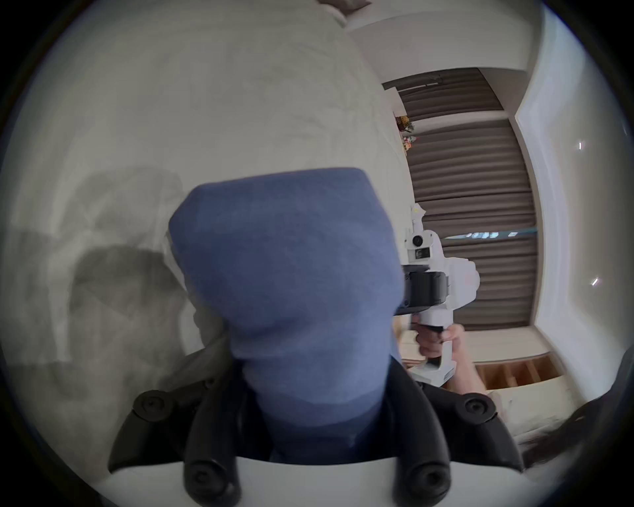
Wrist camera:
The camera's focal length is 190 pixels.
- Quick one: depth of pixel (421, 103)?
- 2.184m
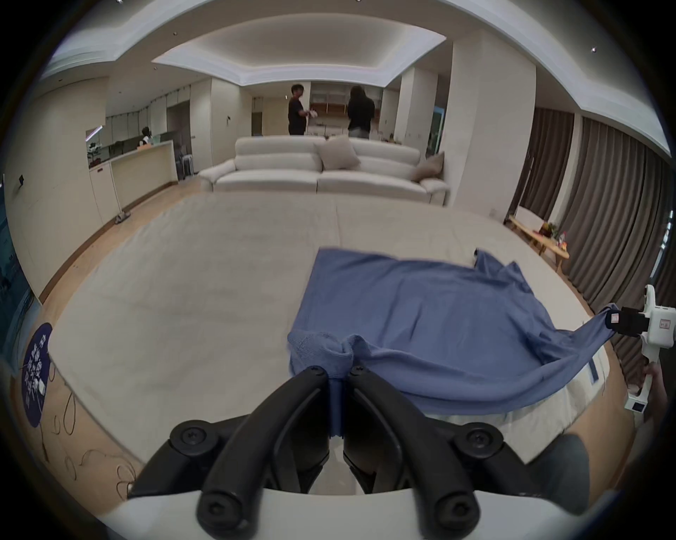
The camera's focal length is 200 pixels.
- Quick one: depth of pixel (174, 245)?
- 0.509m
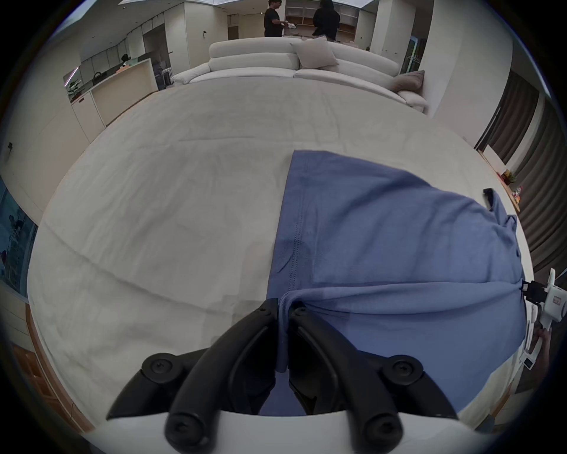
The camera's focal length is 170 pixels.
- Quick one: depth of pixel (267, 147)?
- 0.201m
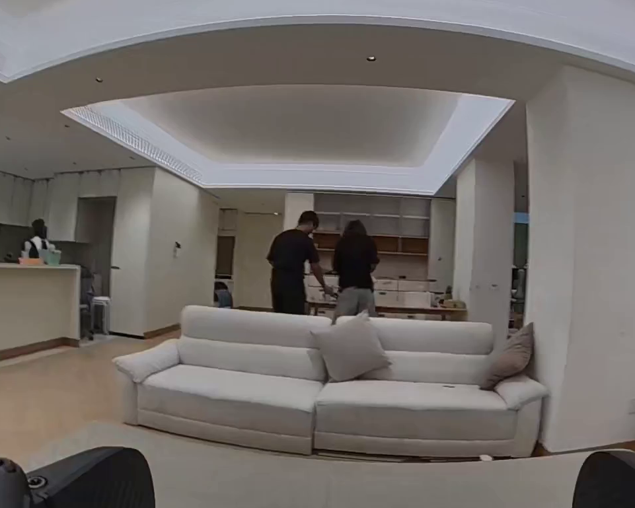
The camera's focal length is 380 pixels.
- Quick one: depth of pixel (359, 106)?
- 3.504m
